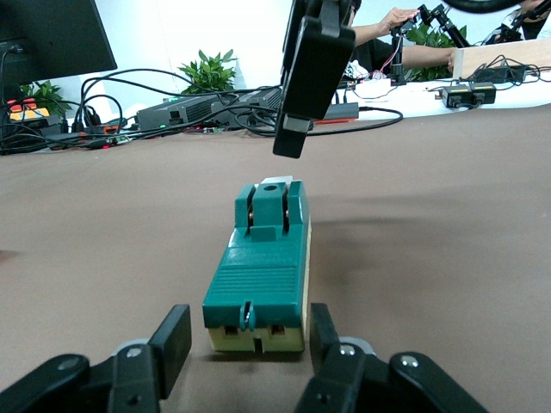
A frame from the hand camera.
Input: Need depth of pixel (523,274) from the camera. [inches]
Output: 7.2in
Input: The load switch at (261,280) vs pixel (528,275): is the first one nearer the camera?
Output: Yes
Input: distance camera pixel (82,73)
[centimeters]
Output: 79.4cm
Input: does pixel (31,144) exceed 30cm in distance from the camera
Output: Yes
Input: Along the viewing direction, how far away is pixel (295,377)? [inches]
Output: 5.5in
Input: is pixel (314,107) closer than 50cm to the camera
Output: Yes
